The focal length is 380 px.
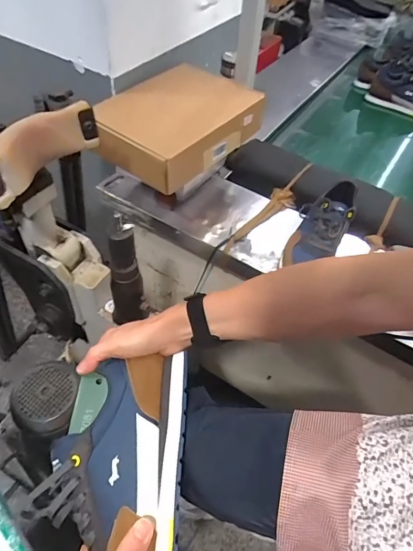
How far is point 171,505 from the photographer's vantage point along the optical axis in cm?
36.3

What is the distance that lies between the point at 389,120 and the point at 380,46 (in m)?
0.568

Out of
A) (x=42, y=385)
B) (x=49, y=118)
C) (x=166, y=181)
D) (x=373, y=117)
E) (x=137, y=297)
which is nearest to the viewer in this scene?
(x=49, y=118)

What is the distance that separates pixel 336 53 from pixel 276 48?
420 mm

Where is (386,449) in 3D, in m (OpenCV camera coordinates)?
(0.183, 0.177, 0.391)

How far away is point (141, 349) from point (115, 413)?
77 millimetres

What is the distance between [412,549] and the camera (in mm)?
368

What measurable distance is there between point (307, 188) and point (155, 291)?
57.4 centimetres

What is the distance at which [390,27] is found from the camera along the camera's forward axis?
1.646 metres

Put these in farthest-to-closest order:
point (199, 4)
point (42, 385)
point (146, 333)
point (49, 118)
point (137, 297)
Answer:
point (199, 4) → point (42, 385) → point (137, 297) → point (49, 118) → point (146, 333)

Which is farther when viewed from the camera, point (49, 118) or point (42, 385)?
point (42, 385)

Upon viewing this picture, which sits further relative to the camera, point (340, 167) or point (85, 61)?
point (340, 167)

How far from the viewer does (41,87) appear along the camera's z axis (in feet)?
3.247

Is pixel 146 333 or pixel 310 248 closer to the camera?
pixel 146 333

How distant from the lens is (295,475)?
14.85 inches

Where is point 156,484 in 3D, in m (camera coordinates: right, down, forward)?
(-0.050, 0.209, 0.379)

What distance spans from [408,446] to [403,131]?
1266 millimetres

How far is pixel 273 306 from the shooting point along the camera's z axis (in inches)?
16.02

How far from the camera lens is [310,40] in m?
1.671

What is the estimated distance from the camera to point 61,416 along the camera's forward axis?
32.50 inches

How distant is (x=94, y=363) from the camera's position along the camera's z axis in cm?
45.6

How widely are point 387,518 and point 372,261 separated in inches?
9.70

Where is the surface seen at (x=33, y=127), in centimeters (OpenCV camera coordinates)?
(-23.1, -19.8, 49.8)
